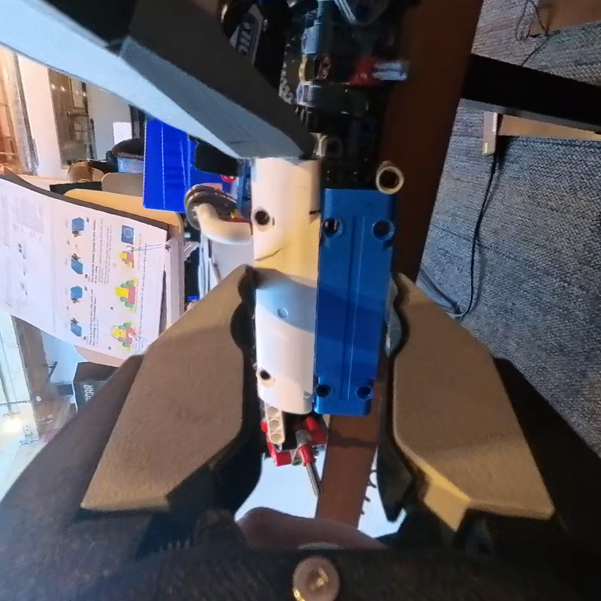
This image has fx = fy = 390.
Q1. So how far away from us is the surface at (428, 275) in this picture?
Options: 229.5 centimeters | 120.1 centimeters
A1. 120.1 centimeters

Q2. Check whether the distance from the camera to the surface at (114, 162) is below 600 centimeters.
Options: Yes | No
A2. Yes

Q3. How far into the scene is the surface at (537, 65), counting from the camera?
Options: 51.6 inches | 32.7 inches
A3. 32.7 inches

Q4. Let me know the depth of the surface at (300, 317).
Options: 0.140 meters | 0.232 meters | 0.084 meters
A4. 0.140 meters

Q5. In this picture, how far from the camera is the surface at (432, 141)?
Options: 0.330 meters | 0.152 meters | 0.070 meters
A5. 0.152 meters

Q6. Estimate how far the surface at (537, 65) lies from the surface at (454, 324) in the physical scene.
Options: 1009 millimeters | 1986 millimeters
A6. 1009 millimeters

